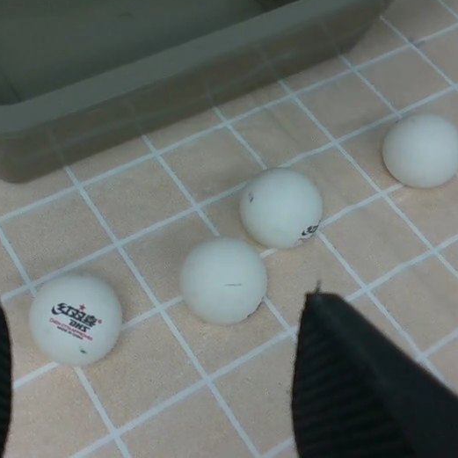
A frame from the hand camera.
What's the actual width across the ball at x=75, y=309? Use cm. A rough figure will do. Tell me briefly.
The true width of the ball at x=75, y=309 is 4 cm.
